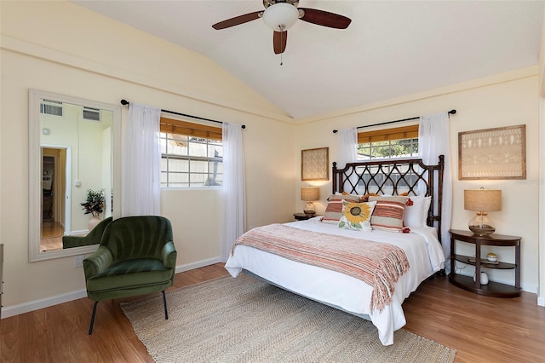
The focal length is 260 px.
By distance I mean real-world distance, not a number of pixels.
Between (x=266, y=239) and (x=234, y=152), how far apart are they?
6.19 feet

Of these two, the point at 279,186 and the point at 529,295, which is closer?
the point at 529,295

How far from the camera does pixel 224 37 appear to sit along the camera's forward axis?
3.48m

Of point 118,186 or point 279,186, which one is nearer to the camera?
point 118,186

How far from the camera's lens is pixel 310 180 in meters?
5.22

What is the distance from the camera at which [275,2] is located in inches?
85.7

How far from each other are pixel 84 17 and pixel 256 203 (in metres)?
3.39

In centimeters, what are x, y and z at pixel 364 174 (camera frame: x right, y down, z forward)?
(154, -12, 442)

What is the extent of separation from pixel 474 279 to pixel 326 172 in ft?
8.61

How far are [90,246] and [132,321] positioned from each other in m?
1.12

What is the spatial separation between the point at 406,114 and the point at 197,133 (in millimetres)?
3179

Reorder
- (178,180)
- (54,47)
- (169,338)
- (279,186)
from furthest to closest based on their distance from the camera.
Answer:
1. (279,186)
2. (178,180)
3. (54,47)
4. (169,338)

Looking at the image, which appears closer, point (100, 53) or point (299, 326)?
point (299, 326)

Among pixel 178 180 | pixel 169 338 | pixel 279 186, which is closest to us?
pixel 169 338

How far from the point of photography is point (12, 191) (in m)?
2.55

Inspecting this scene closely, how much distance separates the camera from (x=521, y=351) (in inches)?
78.4

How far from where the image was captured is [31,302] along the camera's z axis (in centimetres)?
263

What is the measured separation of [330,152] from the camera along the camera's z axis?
489 cm

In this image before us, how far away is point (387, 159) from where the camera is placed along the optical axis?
4215mm

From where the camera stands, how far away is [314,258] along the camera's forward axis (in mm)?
2350

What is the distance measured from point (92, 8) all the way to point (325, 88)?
3128mm

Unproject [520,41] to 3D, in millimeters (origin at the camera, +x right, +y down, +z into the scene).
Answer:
(2579, -1455, 2748)

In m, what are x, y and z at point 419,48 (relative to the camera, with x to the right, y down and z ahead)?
(1.70, -1.53, 3.05)
